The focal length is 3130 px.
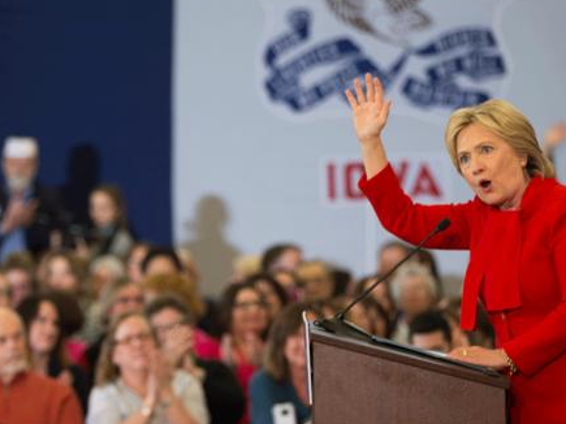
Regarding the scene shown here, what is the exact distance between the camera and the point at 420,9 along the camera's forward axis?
21530 mm

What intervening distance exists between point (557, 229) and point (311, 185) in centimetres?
1499

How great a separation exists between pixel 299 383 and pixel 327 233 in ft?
31.4

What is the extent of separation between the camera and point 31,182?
20.4 metres

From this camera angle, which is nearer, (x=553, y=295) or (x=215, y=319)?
(x=553, y=295)

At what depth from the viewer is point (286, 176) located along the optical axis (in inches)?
850

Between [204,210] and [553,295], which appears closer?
[553,295]

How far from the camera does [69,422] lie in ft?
37.9

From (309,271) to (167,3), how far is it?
214 inches

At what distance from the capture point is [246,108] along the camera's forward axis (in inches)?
851

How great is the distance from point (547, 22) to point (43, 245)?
4.00m

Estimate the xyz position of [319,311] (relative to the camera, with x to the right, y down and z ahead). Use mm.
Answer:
(143, 390, 12258)

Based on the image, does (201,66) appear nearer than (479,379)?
No

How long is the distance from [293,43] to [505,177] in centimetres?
1482

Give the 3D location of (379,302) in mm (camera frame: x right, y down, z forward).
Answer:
(427, 401, 13876)

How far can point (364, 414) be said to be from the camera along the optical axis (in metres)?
6.30

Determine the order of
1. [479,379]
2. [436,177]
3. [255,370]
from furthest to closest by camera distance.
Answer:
[436,177]
[255,370]
[479,379]

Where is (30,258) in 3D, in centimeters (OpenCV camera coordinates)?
(-142, 26, 1766)

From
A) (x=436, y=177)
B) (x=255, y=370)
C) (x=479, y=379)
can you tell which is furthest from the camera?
(x=436, y=177)

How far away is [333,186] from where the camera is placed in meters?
21.4

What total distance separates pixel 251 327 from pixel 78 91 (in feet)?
26.6

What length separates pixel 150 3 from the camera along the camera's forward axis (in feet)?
71.4

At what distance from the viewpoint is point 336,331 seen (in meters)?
6.43
